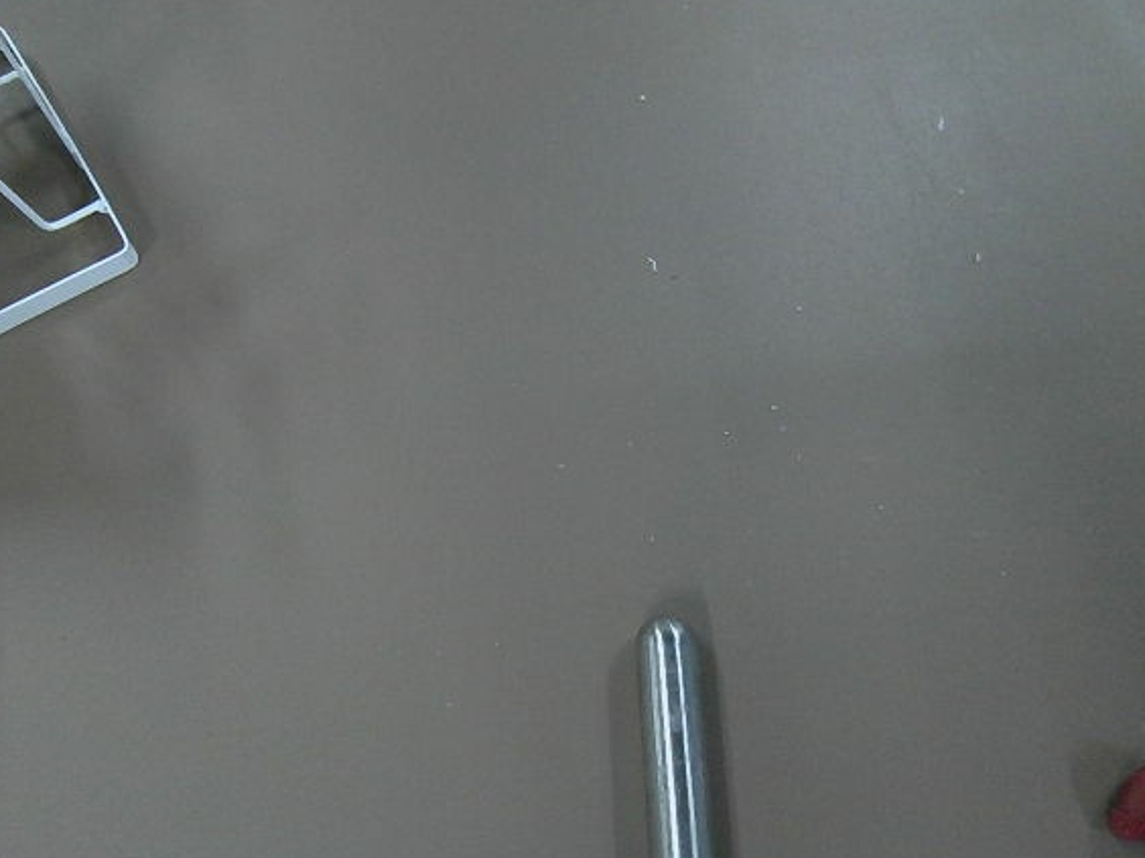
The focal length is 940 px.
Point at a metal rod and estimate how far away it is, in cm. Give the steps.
Location: (668, 648)
Edge pixels: (648, 788), (706, 783)
Span in the image = √((706 − 648)² + (788 − 783)²) = 58 px
True span ≈ 2.2 cm
Distance = focal length × true span / span in the image = 940 × 2.2 / 58 = 35.7 cm
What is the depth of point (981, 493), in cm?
41.1
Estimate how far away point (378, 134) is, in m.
0.43
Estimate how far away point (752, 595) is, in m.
0.39
